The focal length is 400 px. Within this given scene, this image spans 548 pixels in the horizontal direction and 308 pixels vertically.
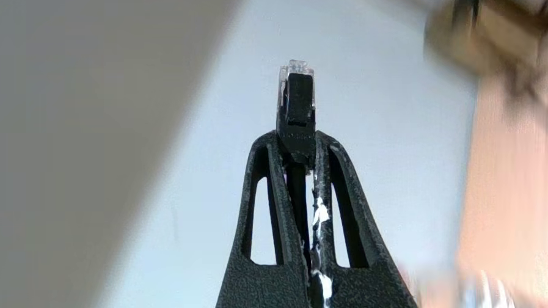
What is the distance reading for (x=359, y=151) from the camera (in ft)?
1.679

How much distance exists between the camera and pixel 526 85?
1.676 feet

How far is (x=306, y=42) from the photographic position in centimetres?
53.4

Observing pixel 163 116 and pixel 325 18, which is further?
pixel 325 18

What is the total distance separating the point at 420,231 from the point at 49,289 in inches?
16.68

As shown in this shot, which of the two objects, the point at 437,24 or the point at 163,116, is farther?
the point at 437,24

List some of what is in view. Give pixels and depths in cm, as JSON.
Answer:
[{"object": "plug", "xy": [296, 103], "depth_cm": 11.8}]

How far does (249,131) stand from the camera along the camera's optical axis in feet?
1.535

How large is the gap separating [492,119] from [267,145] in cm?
52.6

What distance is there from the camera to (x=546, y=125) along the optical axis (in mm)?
460

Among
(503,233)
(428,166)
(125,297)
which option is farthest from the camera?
(428,166)

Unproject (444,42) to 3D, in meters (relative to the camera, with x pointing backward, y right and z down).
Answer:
(-0.539, 0.227, -0.149)

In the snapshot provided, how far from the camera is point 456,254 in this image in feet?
1.655

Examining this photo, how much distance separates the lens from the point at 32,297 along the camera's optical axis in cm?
34.7

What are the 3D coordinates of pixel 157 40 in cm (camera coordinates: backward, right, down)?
(-46.3, -13.7, -13.2)

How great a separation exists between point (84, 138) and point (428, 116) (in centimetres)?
44.5

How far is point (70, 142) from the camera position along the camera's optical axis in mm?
398

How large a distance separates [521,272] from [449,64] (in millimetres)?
300
